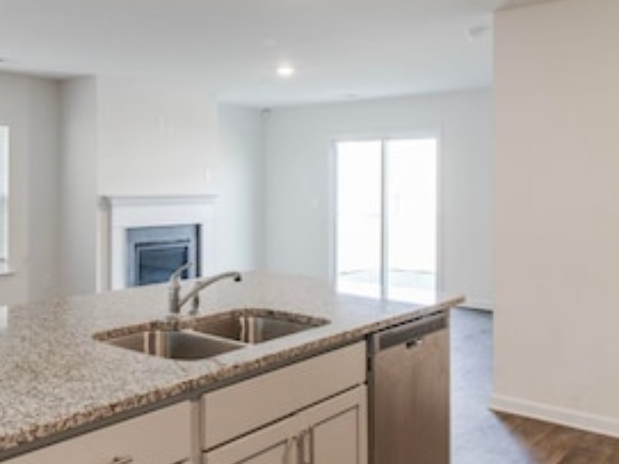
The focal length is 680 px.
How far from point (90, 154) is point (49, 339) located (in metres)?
4.52

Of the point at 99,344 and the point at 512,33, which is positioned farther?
the point at 512,33

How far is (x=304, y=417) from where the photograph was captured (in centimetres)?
218

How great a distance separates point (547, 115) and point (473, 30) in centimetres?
92

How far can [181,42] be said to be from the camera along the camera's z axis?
4802 mm

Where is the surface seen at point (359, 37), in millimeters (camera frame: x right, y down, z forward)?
(332, -1384, 4840)

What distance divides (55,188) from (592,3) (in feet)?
16.5

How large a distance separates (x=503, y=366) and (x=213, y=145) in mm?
4230

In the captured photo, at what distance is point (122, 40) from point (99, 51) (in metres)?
0.47

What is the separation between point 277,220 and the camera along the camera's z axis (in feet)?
30.9

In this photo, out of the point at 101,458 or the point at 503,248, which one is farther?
the point at 503,248

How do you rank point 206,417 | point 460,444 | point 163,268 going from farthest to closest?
point 163,268
point 460,444
point 206,417

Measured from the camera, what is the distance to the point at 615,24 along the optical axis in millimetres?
3866

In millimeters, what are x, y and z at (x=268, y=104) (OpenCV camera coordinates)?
(-574, -1675, 8787)

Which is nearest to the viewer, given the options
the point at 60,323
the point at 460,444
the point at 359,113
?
the point at 60,323

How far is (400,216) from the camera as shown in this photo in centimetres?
846

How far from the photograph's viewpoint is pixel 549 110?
411 centimetres

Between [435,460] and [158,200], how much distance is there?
4601mm

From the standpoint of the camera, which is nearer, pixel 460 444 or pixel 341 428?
pixel 341 428

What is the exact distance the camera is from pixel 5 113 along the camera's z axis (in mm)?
6140

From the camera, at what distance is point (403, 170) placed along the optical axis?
844 centimetres

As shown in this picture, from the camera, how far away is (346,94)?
797 centimetres

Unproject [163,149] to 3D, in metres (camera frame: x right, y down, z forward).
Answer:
(-1.54, -0.85, 6.87)
